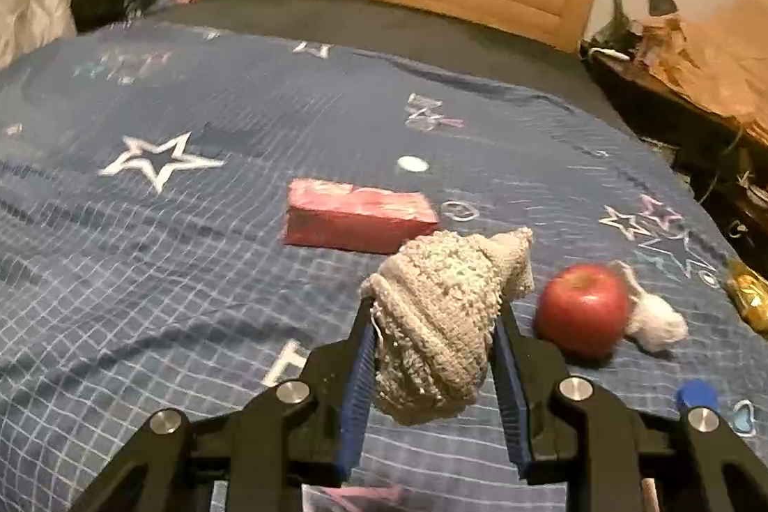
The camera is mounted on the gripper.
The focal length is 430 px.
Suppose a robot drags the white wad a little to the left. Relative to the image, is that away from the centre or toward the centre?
toward the centre
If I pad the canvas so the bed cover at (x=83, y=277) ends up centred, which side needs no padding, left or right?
right
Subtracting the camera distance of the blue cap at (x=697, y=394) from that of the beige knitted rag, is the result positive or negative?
negative
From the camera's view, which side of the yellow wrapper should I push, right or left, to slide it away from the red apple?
left
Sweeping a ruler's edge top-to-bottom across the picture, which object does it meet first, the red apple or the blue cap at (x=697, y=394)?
the red apple
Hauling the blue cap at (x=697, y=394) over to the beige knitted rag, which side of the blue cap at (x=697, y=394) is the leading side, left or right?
left
